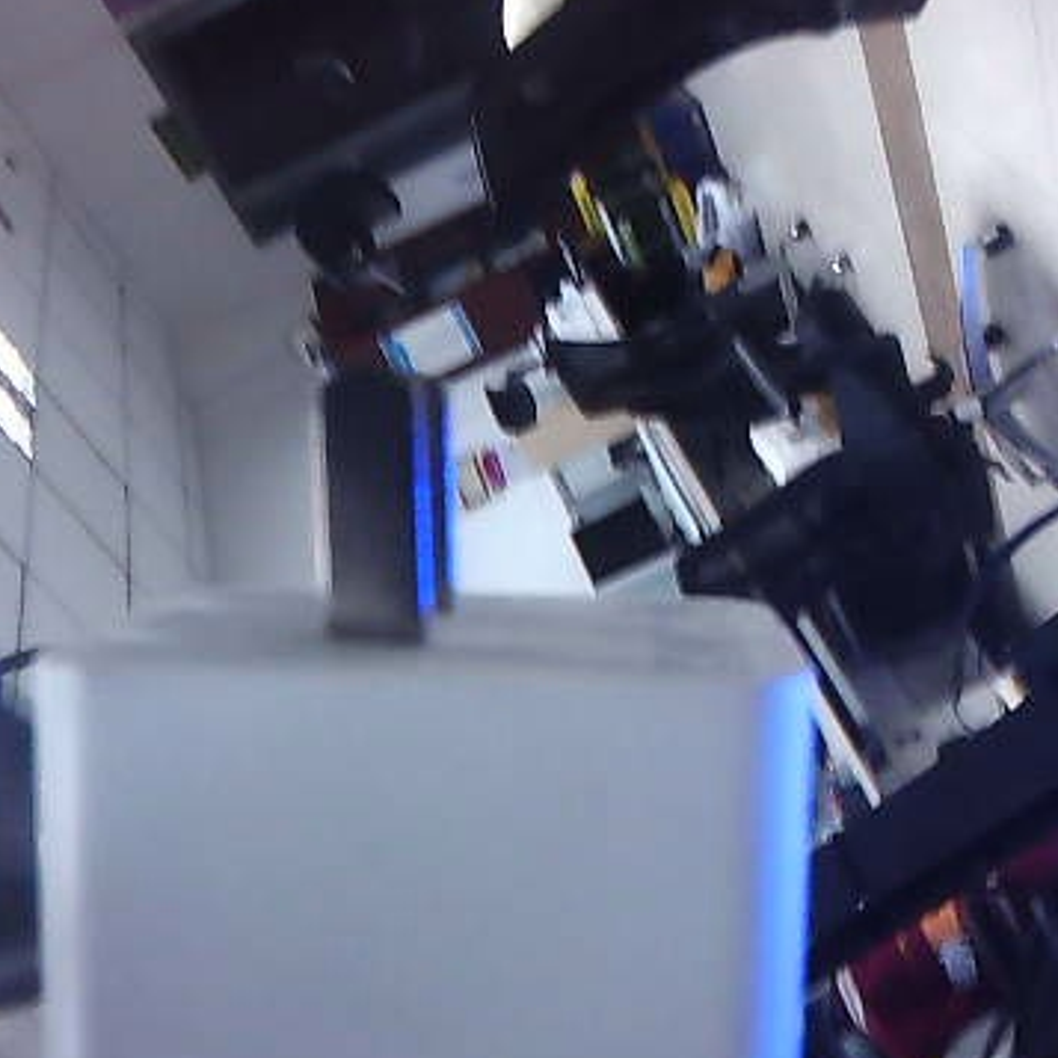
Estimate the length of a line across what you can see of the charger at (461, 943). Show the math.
Actual size ≈ 4.6 cm
Edges: (42, 943), (807, 943)
Size in the image = 807 - 42 = 765 px
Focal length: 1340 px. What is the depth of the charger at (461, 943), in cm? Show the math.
Distance = focal length · actual size / size in the image = 1340 · 4.6 / 765 = 8.1 cm
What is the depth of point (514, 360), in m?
5.566
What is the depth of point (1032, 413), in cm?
312.9
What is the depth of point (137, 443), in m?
5.480
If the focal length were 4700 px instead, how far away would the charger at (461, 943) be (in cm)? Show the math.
Distance = focal length · actual size / size in the image = 4700 · 4.6 / 765 = 28.3 cm
